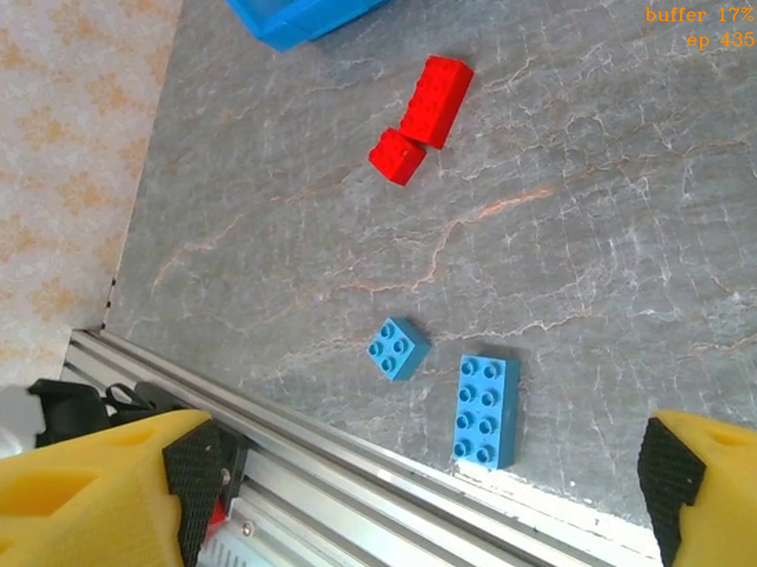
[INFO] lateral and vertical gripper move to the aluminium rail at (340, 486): 65 mm to the left, then 275 mm down.
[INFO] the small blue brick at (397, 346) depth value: 370 mm.
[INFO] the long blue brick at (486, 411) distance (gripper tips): 242 mm.
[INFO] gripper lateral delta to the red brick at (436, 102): 6 mm to the right.
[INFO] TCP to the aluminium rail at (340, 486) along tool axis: 209 mm.
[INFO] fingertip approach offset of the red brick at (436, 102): 324 mm.
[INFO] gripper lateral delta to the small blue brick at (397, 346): 21 mm to the left.
